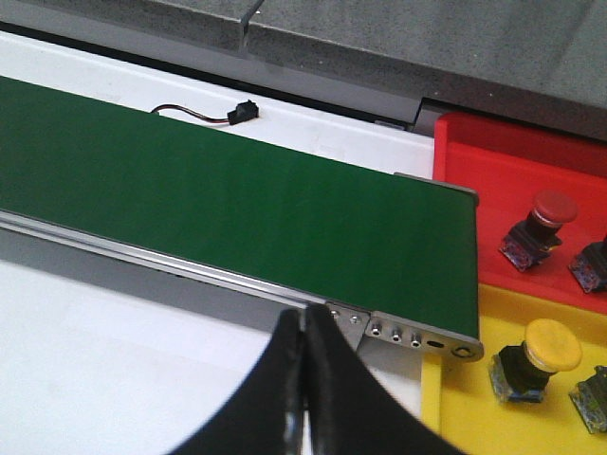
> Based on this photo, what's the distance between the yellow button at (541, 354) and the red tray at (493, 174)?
approximately 28.2cm
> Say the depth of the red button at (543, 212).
approximately 40.8cm
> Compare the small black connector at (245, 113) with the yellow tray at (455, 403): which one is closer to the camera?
the yellow tray
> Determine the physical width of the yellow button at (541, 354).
approximately 3.8cm
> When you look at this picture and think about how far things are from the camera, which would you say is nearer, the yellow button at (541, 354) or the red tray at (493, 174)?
the yellow button
